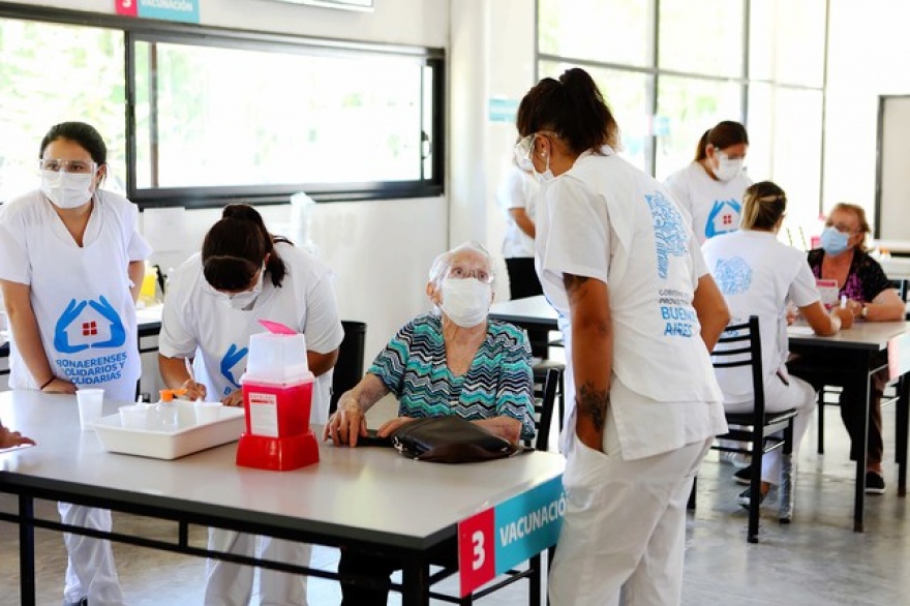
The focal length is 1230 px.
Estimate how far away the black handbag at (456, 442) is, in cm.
264.5
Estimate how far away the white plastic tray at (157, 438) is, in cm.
268.2
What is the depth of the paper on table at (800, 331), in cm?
483.6
